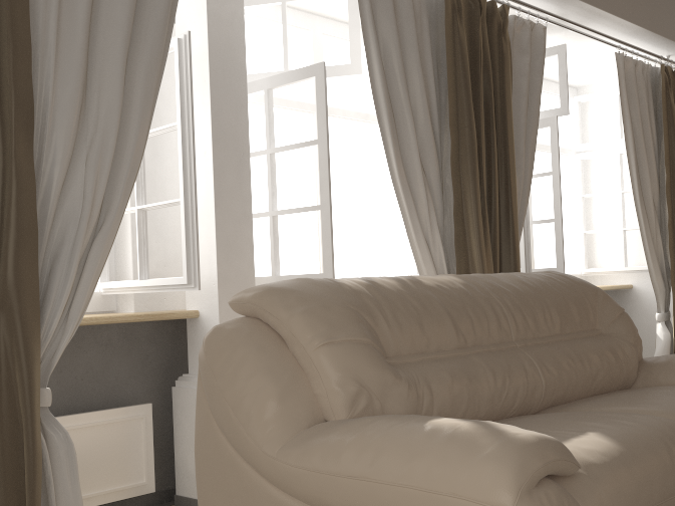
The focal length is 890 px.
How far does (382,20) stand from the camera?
3749 mm

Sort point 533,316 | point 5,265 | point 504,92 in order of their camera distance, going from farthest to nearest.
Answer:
point 504,92 → point 533,316 → point 5,265

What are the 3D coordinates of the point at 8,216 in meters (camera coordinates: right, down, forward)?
(-0.89, -0.10, 2.36)

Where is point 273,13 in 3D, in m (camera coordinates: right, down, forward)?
(-0.32, -1.19, 4.44)

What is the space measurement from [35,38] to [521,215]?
269 centimetres

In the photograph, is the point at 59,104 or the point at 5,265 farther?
the point at 59,104

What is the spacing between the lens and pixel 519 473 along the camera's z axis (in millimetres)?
1729

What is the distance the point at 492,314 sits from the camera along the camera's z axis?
9.30 ft

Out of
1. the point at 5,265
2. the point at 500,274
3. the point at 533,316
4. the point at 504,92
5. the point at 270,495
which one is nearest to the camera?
the point at 270,495

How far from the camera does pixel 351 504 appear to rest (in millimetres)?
1946

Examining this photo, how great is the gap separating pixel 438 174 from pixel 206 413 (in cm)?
195

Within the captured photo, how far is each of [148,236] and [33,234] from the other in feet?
4.12

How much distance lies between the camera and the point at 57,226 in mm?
2595

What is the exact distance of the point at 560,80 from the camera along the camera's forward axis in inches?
207

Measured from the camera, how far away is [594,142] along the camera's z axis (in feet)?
22.2

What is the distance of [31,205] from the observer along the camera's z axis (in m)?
2.40

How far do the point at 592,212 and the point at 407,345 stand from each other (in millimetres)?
4655

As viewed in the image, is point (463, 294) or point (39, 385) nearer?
point (39, 385)

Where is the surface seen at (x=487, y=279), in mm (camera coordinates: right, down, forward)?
(515, 92, 3077)

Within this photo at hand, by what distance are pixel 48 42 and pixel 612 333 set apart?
7.28 feet

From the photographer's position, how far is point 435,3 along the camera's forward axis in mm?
4029

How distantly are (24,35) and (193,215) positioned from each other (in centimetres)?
91

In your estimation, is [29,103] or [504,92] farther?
[504,92]
